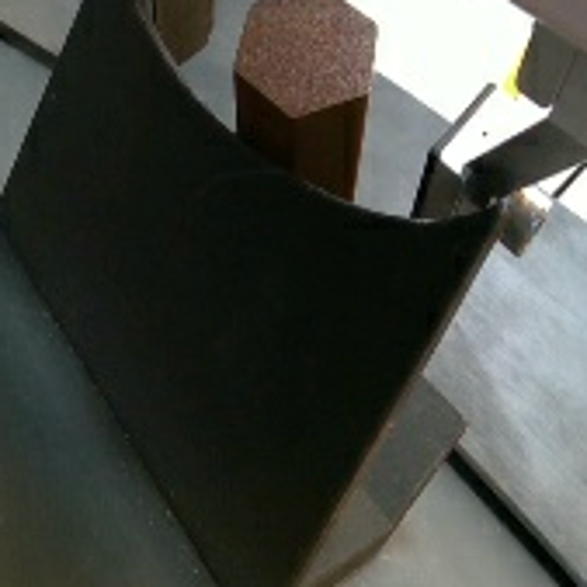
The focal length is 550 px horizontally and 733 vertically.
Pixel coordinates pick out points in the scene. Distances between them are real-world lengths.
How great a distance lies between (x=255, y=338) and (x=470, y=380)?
0.812 ft

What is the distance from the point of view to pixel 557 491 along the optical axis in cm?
30.0

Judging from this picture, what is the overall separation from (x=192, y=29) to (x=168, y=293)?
0.066 metres

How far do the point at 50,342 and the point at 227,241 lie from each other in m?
0.050

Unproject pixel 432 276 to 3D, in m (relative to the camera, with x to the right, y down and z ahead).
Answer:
(0.024, -0.002, 0.097)

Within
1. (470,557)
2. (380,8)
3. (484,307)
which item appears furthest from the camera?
(380,8)

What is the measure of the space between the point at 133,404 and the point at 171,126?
50mm

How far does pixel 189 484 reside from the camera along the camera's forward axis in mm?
116

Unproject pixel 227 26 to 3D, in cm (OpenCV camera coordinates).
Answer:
(-6.4, -19.5, 51.5)

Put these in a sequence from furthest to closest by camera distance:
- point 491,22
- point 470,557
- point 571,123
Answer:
point 491,22, point 470,557, point 571,123

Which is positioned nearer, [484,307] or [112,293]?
[112,293]

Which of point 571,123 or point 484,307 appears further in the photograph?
point 484,307

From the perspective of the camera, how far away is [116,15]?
139 mm

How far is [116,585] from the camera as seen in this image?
9.1 centimetres

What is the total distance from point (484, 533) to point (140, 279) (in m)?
0.204

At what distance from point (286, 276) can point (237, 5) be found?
1.586 feet

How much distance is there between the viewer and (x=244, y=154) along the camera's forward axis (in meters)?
0.116

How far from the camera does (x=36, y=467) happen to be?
0.097 m

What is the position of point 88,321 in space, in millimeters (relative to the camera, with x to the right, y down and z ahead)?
(-52, 5, 134)

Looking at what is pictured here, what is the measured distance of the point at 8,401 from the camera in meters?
0.104

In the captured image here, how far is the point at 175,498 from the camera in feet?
0.383

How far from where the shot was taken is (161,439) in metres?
0.120

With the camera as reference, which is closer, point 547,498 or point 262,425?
point 262,425
